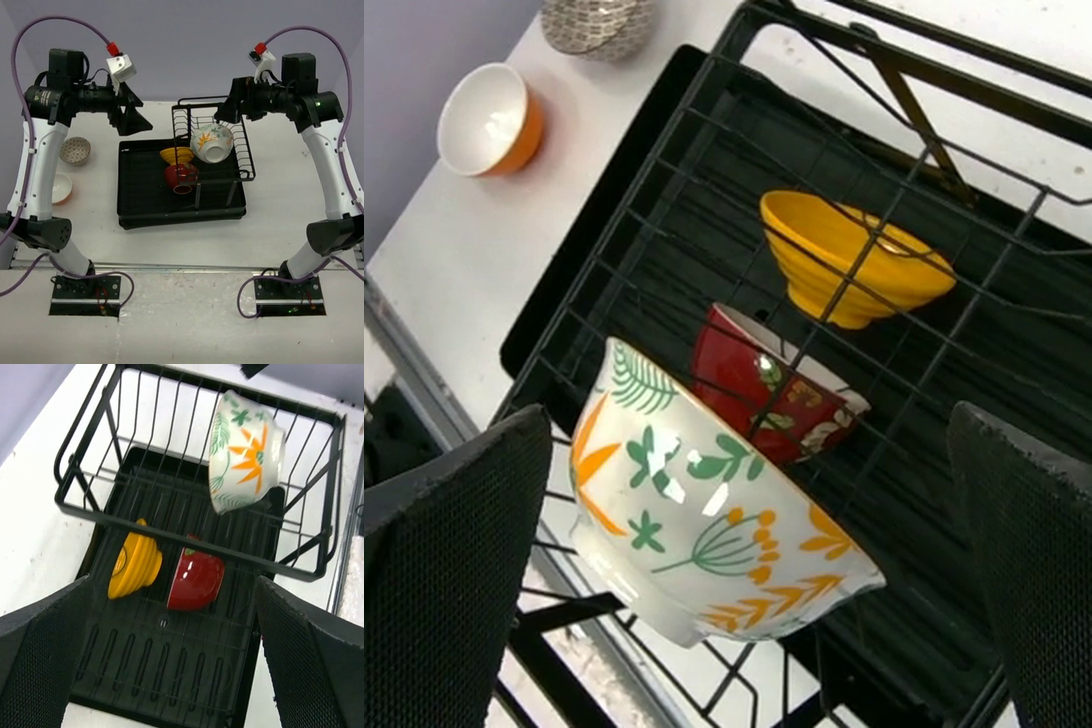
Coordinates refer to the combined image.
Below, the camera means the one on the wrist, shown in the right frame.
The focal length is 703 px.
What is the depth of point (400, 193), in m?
0.811
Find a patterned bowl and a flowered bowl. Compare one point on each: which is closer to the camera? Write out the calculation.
Patterned bowl: at (596, 0), depth ≈ 66.8 cm
Flowered bowl: at (706, 503), depth ≈ 18.4 cm
Depths: 18.4 < 66.8
Answer: flowered bowl
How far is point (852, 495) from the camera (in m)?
0.473
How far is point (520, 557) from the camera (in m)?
0.120
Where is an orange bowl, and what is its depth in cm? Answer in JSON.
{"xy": [489, 119], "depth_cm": 72.6}
